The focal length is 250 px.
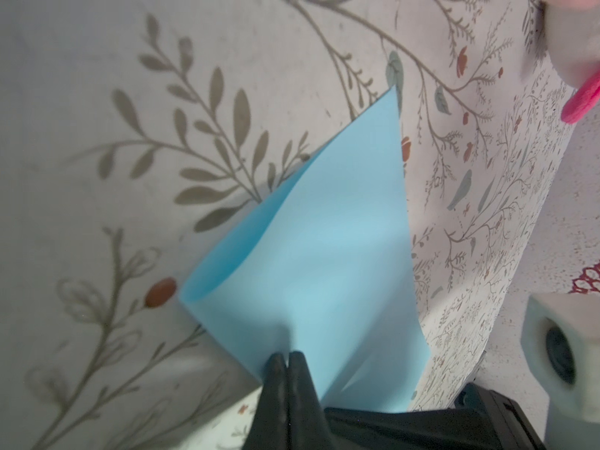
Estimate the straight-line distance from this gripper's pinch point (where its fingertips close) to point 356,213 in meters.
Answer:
0.06

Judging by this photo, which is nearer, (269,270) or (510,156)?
(269,270)

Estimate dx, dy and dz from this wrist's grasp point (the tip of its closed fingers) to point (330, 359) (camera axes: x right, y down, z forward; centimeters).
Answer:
(1.9, 1.0, 2.7)

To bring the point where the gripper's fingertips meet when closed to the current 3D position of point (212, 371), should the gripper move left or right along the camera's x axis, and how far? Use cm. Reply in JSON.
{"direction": "left", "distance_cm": 2.2}

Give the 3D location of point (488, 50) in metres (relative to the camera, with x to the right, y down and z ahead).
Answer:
(0.099, -0.086, 0.137)

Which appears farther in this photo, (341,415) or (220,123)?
(341,415)

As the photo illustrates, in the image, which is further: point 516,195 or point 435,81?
point 516,195

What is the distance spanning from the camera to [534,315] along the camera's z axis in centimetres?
10.8

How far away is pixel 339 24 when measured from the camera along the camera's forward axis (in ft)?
0.23

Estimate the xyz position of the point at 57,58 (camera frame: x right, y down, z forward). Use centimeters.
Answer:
(-3.8, -2.5, 3.7)

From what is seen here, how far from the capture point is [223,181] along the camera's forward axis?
0.06 m

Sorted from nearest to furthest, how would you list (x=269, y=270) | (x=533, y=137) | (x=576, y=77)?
(x=269, y=270) < (x=576, y=77) < (x=533, y=137)

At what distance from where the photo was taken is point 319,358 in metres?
0.12

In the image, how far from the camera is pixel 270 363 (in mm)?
86

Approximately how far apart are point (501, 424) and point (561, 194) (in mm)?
558

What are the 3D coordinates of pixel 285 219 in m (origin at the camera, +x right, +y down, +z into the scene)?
(-0.005, -0.002, 0.078)

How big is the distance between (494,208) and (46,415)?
31.3 cm

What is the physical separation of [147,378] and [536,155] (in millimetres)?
409

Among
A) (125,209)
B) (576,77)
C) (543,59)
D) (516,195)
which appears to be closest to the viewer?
(125,209)

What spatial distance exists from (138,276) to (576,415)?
0.492 ft

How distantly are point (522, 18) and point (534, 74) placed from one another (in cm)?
7.0

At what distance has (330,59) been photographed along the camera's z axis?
72 mm

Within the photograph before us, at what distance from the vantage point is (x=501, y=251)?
346mm

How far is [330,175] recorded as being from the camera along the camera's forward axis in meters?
0.09

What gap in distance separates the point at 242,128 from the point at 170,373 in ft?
0.21

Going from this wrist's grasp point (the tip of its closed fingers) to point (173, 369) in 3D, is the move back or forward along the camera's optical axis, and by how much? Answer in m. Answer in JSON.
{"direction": "back", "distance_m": 0.027}

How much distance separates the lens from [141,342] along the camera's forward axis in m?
0.06
